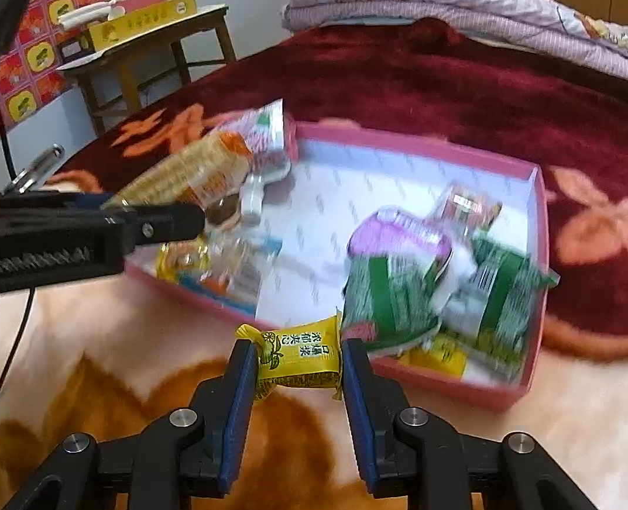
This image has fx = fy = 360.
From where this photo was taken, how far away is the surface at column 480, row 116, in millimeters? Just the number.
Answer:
370
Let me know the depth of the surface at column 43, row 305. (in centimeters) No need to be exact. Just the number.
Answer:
25
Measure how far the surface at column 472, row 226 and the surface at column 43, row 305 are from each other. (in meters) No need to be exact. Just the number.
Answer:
0.34
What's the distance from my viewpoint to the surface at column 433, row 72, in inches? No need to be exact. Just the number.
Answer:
19
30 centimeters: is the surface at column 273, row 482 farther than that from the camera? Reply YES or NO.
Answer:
NO
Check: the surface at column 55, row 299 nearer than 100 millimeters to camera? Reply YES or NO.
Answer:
NO
